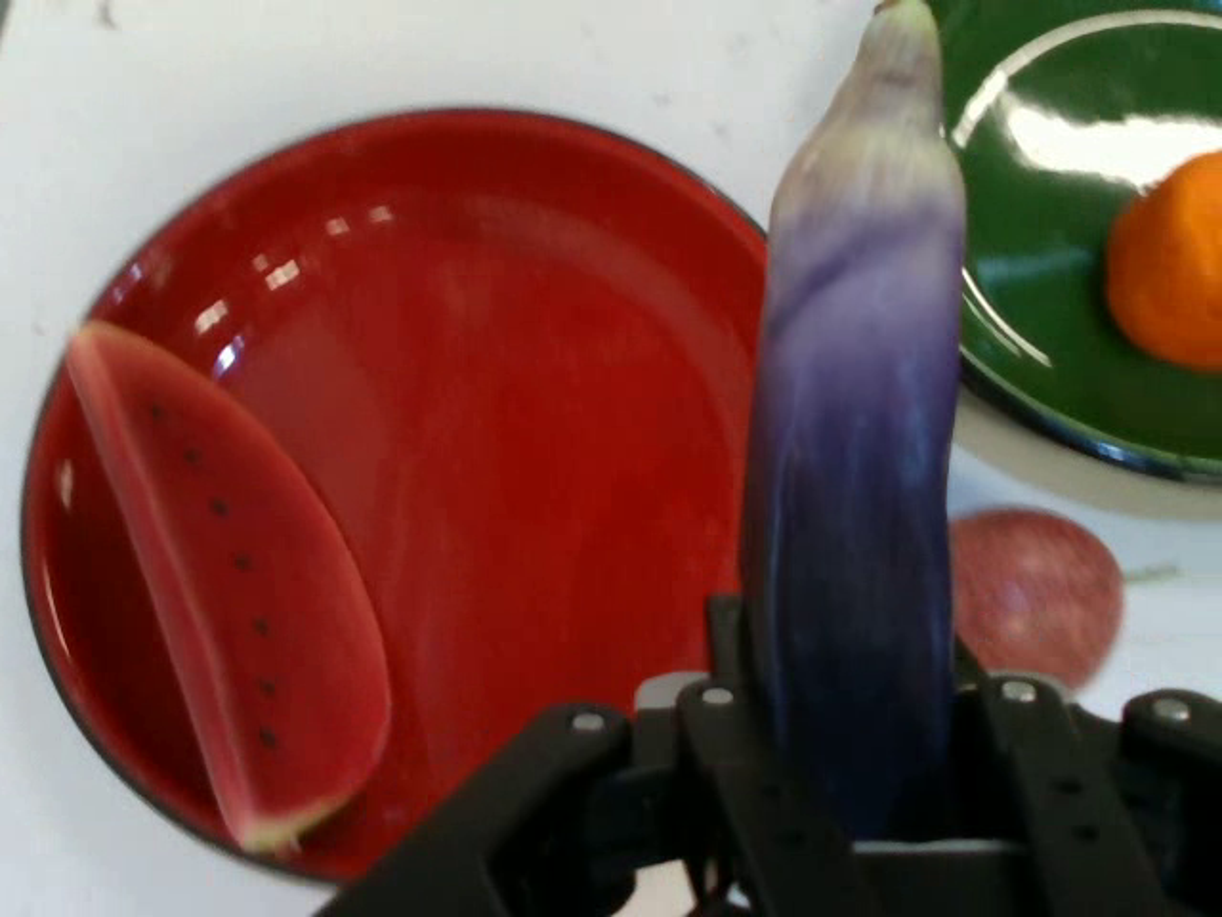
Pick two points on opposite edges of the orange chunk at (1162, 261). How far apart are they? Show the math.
Physical span ~ 5.3 cm
Opposite edges: (1162, 182), (1162, 360)
Span in the image = 360 - 182 = 178 px
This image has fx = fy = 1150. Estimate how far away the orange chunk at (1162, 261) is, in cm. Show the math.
Distance from the camera = focal length * physical span / span in the image = 1150 * 5.3 / 178 = 34.2 cm
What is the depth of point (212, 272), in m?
0.377
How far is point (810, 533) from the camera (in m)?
0.142
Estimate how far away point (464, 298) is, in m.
0.386
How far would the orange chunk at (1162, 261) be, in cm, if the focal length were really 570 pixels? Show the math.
Distance from the camera = focal length * physical span / span in the image = 570 * 5.3 / 178 = 17.0 cm
